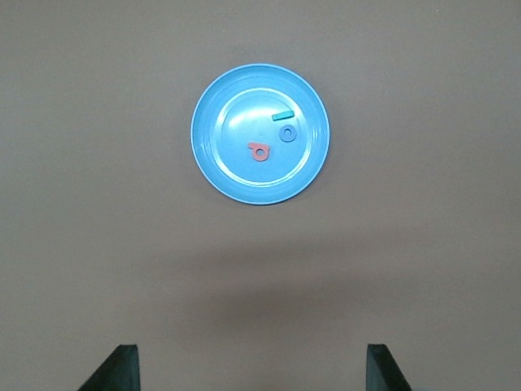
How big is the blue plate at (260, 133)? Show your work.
True size ≈ 19.8 cm
Opposite edges: (260, 64), (260, 204)
Size in pixels = 204 − 64 = 140 px
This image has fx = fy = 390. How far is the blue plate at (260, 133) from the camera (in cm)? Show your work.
Distance = focal length × true size ÷ size in pixels = 390 × 19.8 ÷ 140 = 55.2 cm
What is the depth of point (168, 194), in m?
0.58
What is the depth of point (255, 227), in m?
0.59
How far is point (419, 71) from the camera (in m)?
0.56
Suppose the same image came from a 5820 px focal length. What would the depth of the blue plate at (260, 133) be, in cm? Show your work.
Distance = focal length × true size ÷ size in pixels = 5820 × 19.8 ÷ 140 = 823.1 cm
